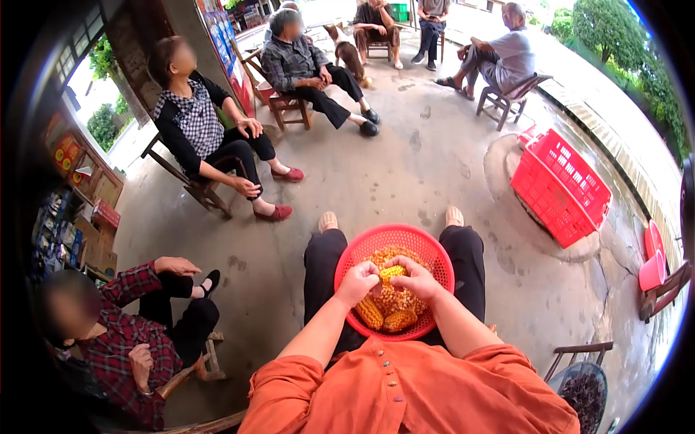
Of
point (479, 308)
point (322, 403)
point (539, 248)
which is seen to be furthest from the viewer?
point (539, 248)

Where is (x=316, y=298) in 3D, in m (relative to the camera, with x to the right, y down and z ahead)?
(-0.107, 0.216, 0.515)

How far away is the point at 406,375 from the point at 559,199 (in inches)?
46.43

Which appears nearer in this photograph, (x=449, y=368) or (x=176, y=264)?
(x=449, y=368)

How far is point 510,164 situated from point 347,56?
68.64 inches

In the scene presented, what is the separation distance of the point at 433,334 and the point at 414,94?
1.990m

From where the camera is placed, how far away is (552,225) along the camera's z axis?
956mm

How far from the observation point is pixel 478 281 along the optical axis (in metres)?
0.497

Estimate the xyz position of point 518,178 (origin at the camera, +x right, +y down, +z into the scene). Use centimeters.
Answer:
(93.8, -18.9, 106.9)

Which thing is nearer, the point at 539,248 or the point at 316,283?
the point at 316,283

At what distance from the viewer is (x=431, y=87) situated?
195.3 centimetres

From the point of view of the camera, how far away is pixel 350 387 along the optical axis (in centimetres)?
26.8

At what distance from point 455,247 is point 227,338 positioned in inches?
43.96

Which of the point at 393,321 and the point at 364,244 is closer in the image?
the point at 393,321

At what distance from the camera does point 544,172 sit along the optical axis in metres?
0.843

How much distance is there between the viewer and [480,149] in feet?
4.640

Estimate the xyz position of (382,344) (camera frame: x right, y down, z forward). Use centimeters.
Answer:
(4.7, 27.7, 40.1)

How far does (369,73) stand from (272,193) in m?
1.760

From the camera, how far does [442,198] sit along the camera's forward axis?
3.898 feet

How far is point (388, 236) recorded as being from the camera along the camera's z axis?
647 mm

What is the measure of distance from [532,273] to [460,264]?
2.614 ft

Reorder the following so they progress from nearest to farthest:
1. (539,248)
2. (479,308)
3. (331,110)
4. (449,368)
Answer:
(449,368)
(479,308)
(539,248)
(331,110)

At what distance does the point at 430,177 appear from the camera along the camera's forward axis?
4.168ft
